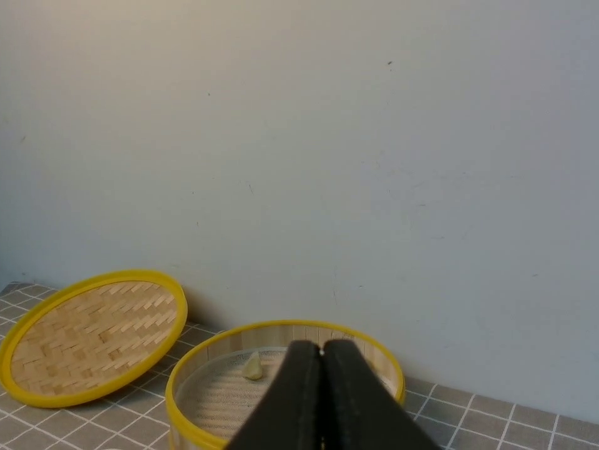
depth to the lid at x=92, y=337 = 82 cm
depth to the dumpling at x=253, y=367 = 71 cm
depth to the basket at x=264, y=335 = 74 cm
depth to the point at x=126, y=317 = 84 cm
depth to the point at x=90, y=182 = 93 cm
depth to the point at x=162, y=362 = 79 cm
